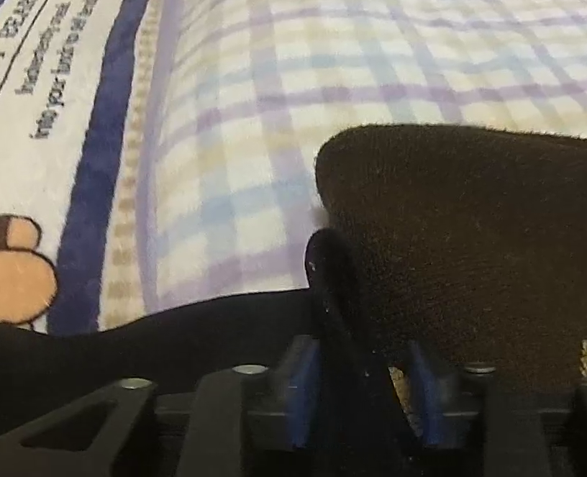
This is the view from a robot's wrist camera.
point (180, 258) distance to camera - 23.9 cm
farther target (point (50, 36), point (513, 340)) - point (50, 36)
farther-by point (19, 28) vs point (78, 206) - 14.9 cm
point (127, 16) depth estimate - 49.9 cm
